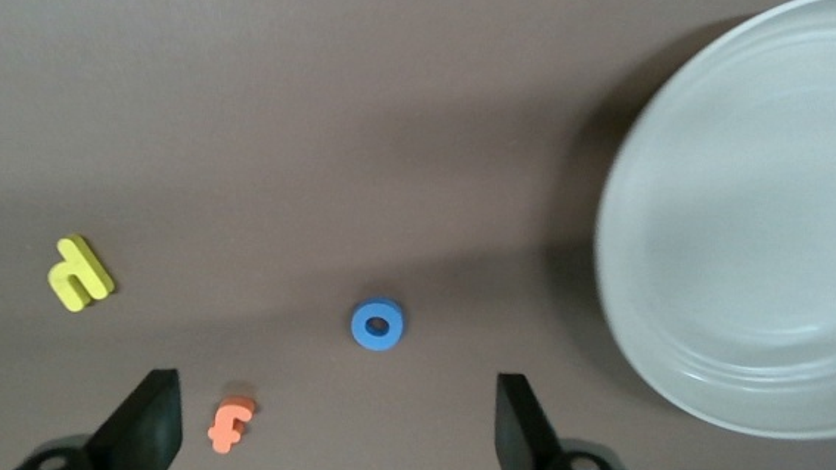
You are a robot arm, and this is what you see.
| left or right from the jaws to the plate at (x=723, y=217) | right |
| jaw tips to the plate forward along the approach axis (mm) | 96 |
